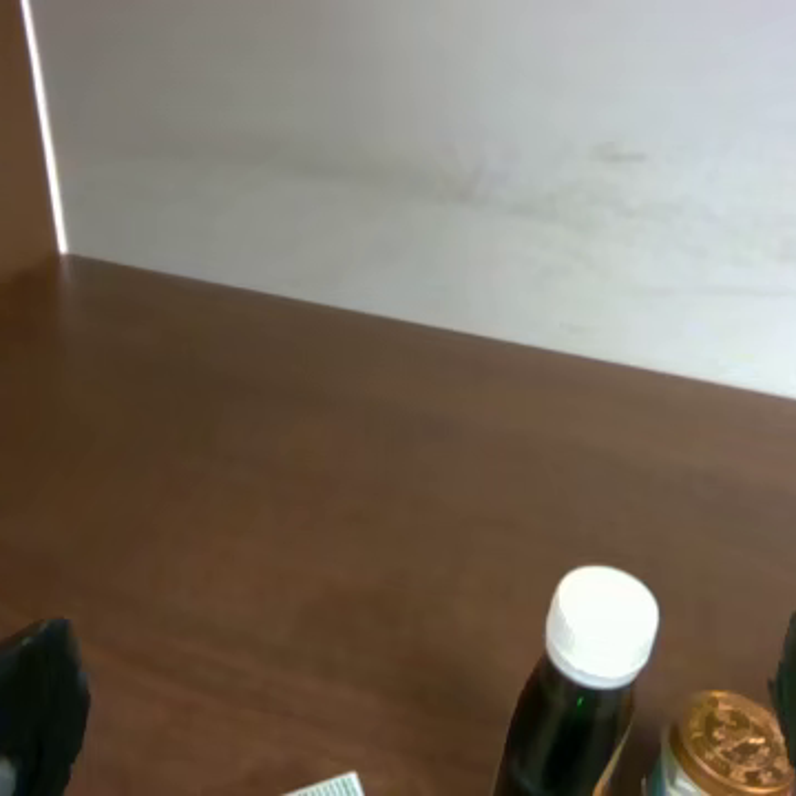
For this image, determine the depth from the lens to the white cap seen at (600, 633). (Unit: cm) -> Roughly 20.0 cm.
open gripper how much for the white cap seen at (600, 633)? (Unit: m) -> I'd say 0.030 m.
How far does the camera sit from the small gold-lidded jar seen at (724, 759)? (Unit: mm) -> It's roughly 232 mm from the lens.
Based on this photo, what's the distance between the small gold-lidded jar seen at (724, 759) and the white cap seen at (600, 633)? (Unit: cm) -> Around 7.7 cm.
